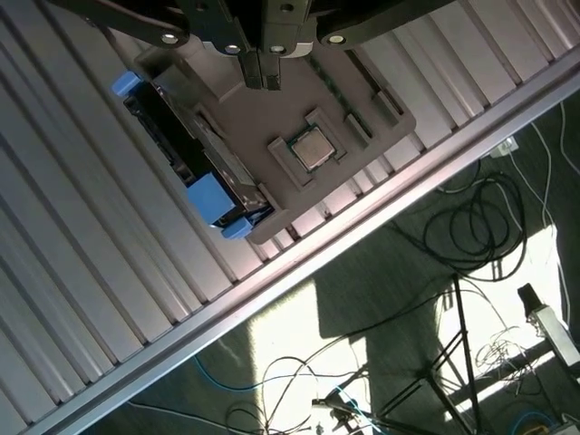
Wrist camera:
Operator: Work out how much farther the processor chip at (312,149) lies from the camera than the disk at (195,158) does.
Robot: 0.13 m.
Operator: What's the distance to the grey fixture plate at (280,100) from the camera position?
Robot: Its depth is about 0.36 m.
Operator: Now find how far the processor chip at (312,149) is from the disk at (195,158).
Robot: It's about 0.16 m.
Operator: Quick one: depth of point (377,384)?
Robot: Looks like 1.22 m.
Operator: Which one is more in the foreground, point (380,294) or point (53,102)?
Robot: It's point (53,102).
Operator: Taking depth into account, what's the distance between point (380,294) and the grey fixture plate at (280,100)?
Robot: About 0.99 m, straight-line.
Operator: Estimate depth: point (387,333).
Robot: Its depth is about 1.22 m.
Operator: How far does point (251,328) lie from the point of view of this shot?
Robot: Depth: 1.23 m.
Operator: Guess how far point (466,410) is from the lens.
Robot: I'd estimate 1.21 m.
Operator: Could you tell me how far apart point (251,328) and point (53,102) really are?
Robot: Around 1.00 m.
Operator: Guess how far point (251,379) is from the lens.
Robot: Looks like 1.23 m.
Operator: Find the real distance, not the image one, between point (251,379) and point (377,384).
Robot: About 0.43 m.
